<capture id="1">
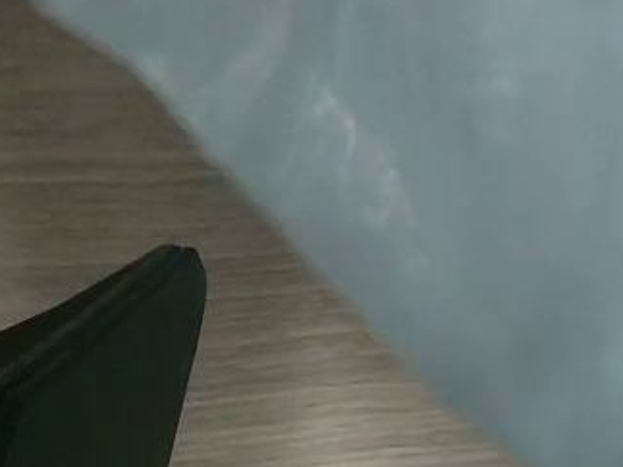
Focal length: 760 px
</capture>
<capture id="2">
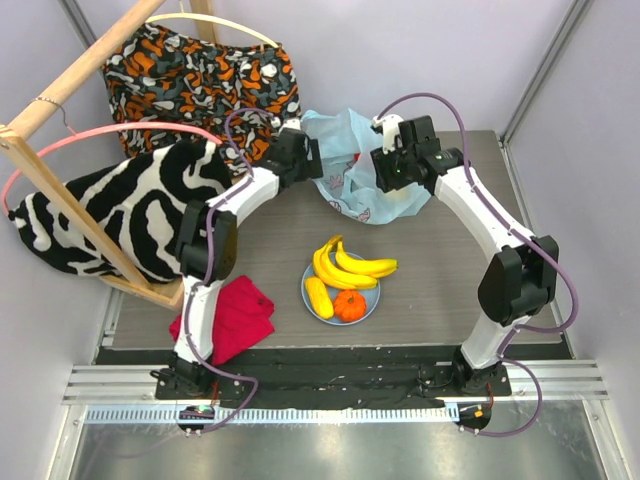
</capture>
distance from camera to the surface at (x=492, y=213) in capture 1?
It's roughly 228 millimetres from the lens.

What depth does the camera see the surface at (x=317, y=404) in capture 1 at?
Approximately 231 millimetres.

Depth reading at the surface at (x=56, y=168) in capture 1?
Close to 222 millimetres.

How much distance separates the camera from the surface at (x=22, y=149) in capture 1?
221 millimetres from the camera.

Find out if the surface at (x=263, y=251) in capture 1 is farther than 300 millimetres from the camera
no

